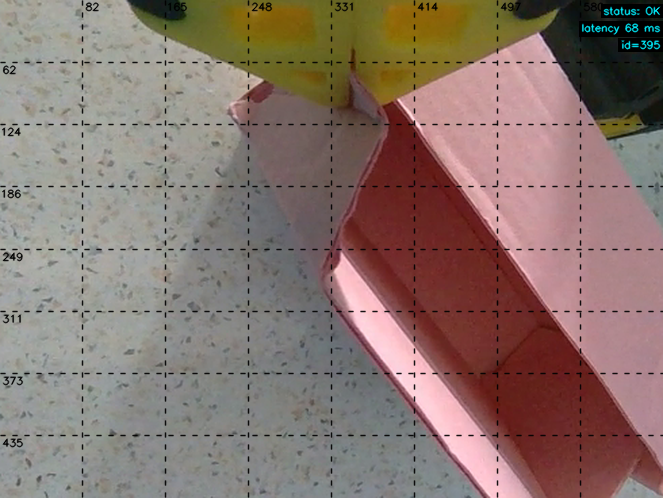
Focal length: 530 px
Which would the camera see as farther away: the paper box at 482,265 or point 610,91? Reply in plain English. The paper box at 482,265 is the farther one.
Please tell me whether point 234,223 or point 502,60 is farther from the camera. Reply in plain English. Point 234,223 is more distant.
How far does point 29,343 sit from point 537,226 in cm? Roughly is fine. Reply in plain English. I'd say 17cm.
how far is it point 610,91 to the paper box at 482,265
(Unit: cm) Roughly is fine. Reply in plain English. My estimate is 9cm.
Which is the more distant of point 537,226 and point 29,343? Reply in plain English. I'd go with point 29,343.
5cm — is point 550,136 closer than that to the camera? No
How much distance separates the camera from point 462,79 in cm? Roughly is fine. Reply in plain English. The depth is 12cm.
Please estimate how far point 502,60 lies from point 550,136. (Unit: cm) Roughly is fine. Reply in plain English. The distance is about 2cm.
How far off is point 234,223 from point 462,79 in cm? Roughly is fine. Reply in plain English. 11cm
